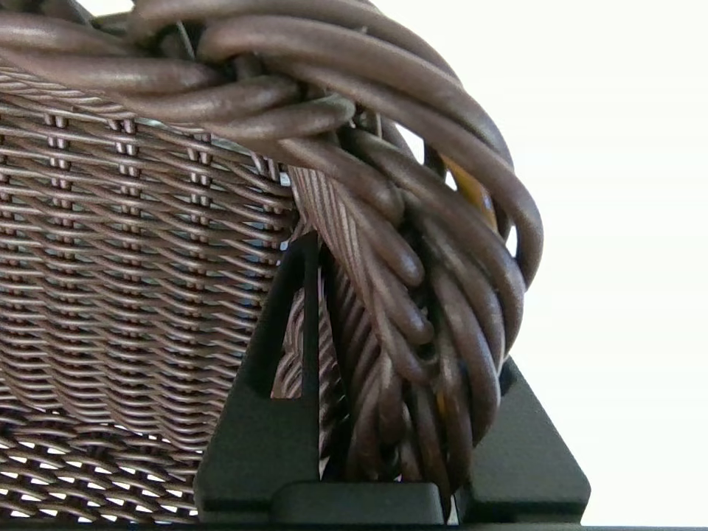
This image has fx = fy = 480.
Estimate the distance from the camera to the surface at (521, 167). Tell me briefly. About 19.7 cm from the camera.
the depth at the surface at (539, 363)? Tell me briefly. About 23.9 cm from the camera.
Determine whether the surface at (599, 105) is located at a distance greater than 30 cm from the camera. True or false? False.
